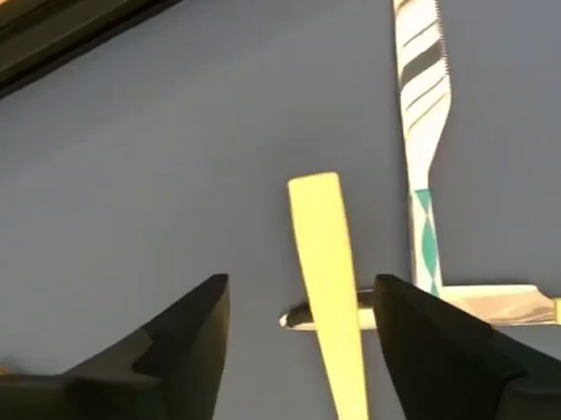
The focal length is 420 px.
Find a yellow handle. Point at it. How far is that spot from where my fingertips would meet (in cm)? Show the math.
Where the fingertips would meet: at (300, 291), depth ≈ 11.0 cm
Yellow handle: at (316, 206), depth ≈ 15.3 cm
Forward = object depth - fingertip depth = 15.3 - 11.0 = 4.3 cm
Right of the fingertips ≈ 1.0 cm
Down from the fingertips ≈ -2.3 cm
Distance = sqrt(forward^2 + right^2 + down^2) = sqrt(4.3^2 + 1.0^2 + (-2.3)^2) = 5.0 cm
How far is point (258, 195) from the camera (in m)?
0.166
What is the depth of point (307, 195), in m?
0.153
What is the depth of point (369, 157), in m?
0.163
